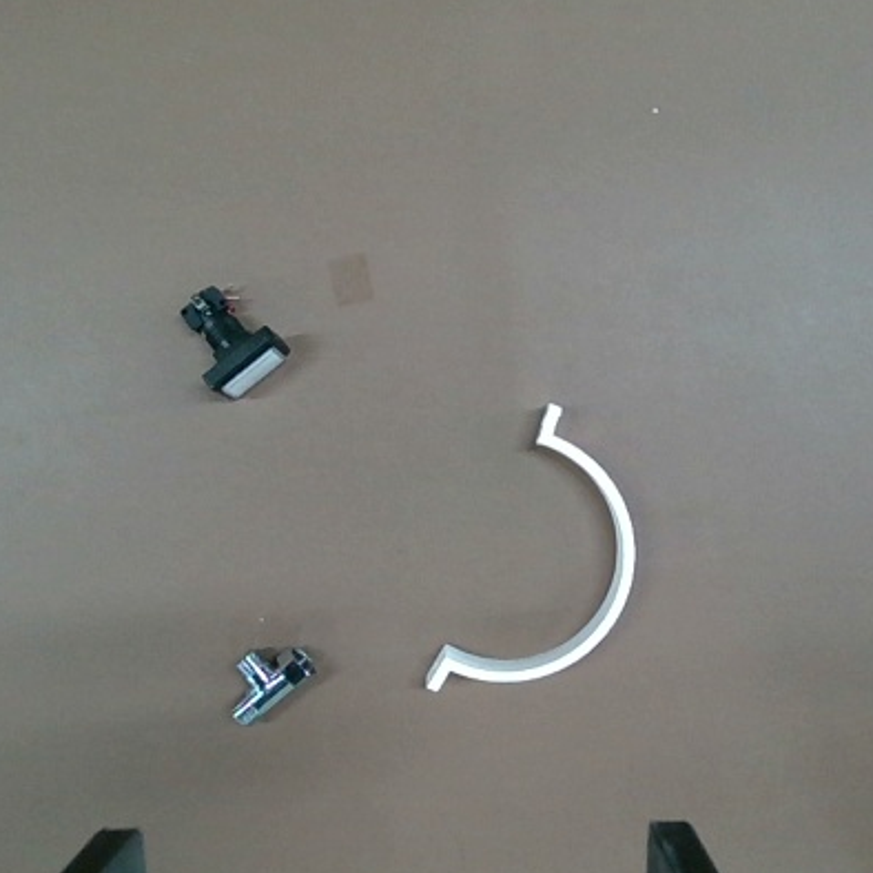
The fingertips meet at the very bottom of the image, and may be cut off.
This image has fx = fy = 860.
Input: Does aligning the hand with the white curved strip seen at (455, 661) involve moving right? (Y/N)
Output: Y
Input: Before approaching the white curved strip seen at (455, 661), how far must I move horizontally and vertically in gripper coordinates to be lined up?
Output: 1.0 cm right, 5.8 cm down
